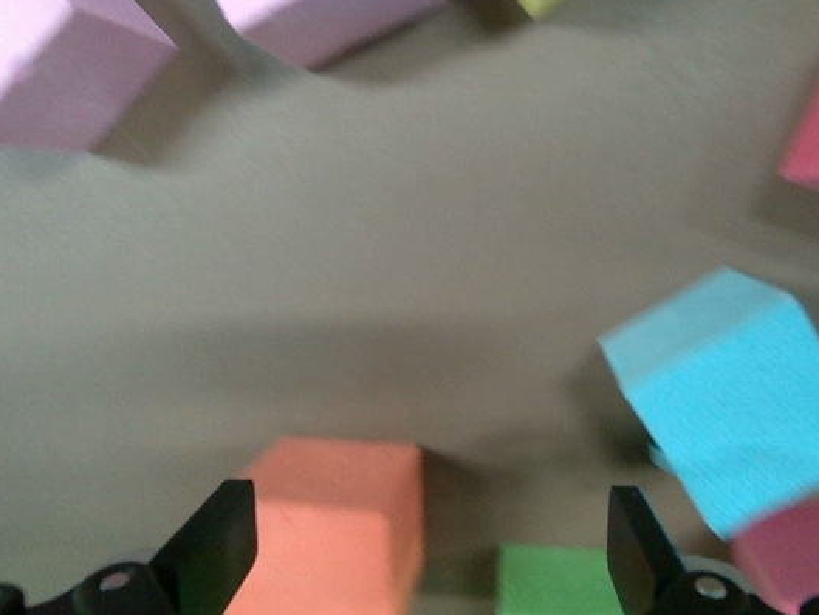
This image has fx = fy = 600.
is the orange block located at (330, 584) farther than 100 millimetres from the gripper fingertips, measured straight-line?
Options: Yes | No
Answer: No
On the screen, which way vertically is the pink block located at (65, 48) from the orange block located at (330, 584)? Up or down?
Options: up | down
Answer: up
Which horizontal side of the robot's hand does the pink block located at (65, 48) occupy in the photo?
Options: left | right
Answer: left
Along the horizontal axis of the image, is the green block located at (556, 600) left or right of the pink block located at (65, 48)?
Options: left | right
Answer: right
